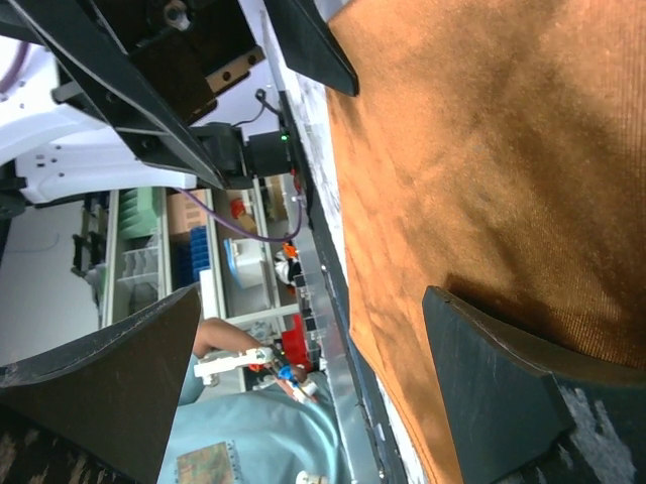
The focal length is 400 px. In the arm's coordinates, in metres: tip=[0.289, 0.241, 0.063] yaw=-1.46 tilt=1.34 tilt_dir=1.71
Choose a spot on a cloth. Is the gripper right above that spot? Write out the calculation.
Cloth: pixel (490, 140)
Where the gripper would land: (436, 269)
Gap right in the image ≈ 0.006 m
Gap up in the image ≈ 0.066 m
Image right, in the arm's axes = (cos(yaw), sin(yaw)) = (cos(-1.46), sin(-1.46)) = (0.111, -0.994)
Image up, in the arm's axes = (-sin(yaw), cos(yaw)) = (0.994, 0.111)
Move = gap right × image right + gap up × image up = 0.006 × (0.111, -0.994) + 0.066 × (0.994, 0.111) = (0.066, 0.001) m
Target = tip + move = (0.289, 0.241) + (0.066, 0.001) = (0.355, 0.242) m
Distance to move = √(0.066² + 0.001²) = 0.066 m
Lined up (within 0.02 m)? 0.066 ≥ 0.02, so no
